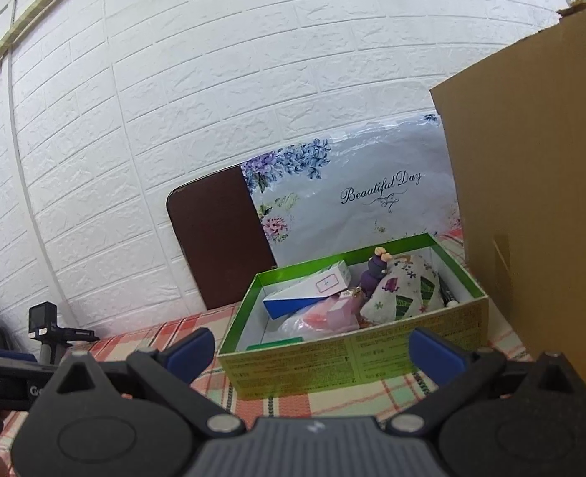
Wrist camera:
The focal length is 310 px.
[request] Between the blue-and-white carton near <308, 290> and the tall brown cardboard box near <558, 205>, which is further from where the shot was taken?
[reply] the blue-and-white carton
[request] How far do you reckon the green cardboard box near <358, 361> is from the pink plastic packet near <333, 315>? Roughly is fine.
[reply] 6 centimeters
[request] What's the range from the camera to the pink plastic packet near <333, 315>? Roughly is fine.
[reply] 32 centimeters
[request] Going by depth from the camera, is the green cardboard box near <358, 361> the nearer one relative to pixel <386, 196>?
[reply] yes
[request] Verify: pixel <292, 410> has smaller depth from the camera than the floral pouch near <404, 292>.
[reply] yes
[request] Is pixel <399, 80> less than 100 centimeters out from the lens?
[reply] yes
